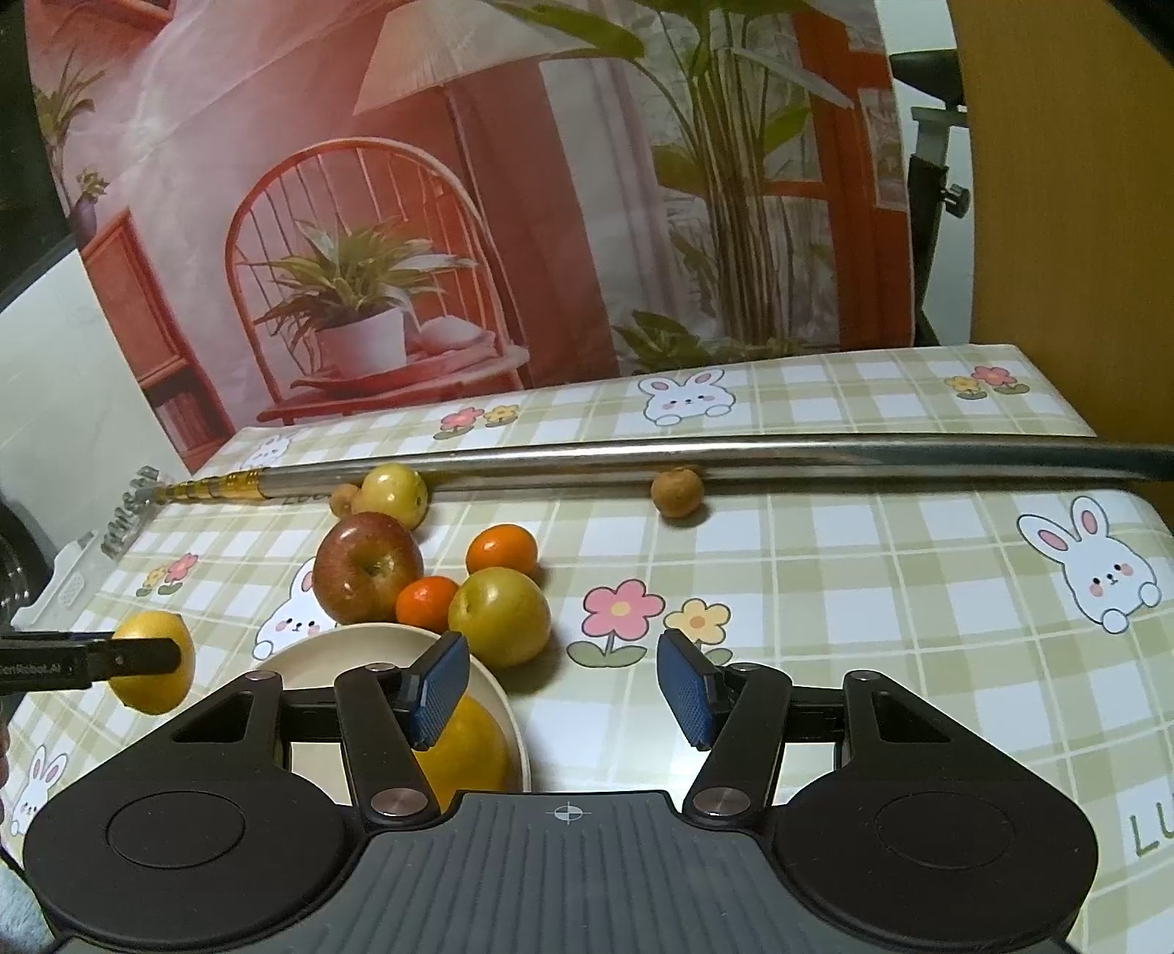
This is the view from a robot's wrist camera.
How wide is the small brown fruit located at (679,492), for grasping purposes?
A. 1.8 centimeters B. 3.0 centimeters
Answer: B
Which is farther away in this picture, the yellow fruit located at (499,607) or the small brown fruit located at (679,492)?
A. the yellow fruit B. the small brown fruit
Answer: B
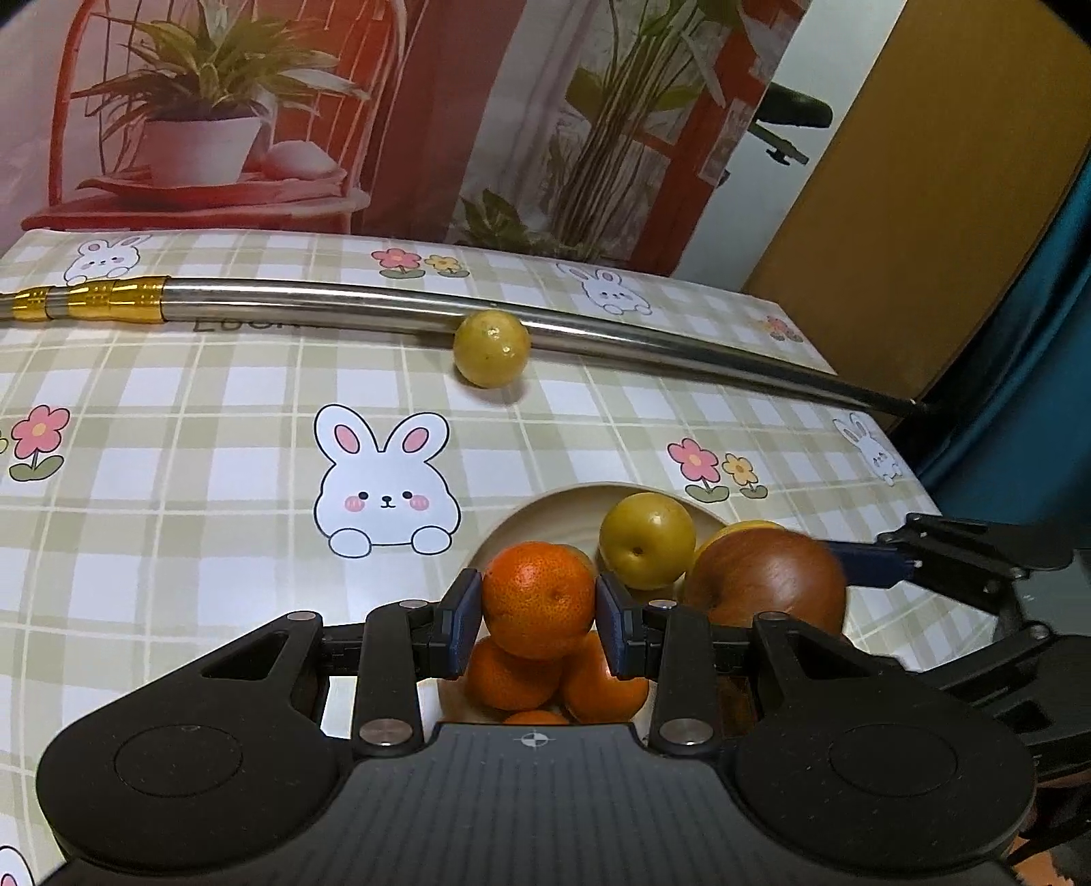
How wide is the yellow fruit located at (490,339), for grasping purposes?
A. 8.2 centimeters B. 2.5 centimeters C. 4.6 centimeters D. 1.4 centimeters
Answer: C
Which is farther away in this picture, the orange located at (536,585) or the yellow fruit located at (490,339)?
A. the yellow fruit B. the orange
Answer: A
